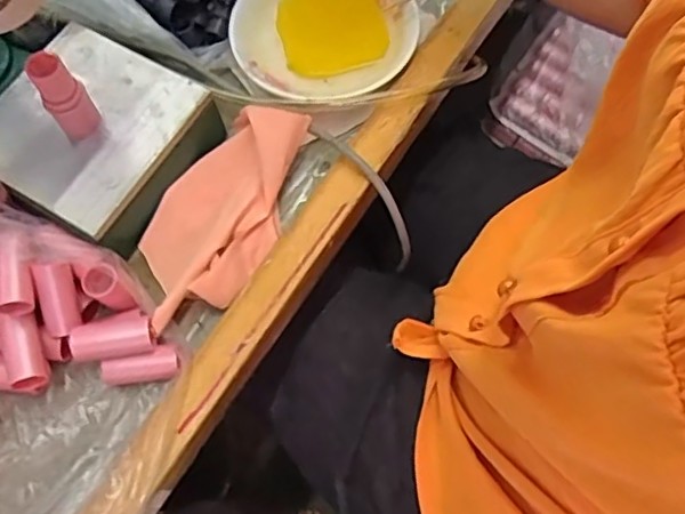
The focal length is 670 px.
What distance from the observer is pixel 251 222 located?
443 mm

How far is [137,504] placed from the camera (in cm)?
36.0

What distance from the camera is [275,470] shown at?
3.356 ft

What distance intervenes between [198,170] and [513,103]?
45.0cm

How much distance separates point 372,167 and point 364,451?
192 millimetres

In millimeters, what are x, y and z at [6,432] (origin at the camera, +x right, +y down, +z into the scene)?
(-204, 106, 410)

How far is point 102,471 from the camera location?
1.249 ft

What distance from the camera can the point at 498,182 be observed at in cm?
54.7

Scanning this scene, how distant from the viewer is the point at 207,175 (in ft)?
1.506

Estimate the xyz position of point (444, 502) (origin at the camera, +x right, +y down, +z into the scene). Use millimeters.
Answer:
(61, 145, 400)

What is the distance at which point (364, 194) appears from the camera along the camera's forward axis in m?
0.444

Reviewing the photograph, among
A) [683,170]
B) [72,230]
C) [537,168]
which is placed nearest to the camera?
[683,170]

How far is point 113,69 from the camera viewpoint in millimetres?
454

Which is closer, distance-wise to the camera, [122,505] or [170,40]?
[122,505]

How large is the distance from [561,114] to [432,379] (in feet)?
1.485

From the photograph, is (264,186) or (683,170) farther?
(264,186)

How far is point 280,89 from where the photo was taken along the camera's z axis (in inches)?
18.40

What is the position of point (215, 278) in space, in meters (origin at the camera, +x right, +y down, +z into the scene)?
(-0.080, 0.013, 0.422)

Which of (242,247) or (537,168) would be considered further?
(537,168)

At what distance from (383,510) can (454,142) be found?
311 mm

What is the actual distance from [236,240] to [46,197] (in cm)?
12.0

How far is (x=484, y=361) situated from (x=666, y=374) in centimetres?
16.7

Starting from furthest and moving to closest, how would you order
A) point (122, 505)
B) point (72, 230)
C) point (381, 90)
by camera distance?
point (381, 90) → point (72, 230) → point (122, 505)
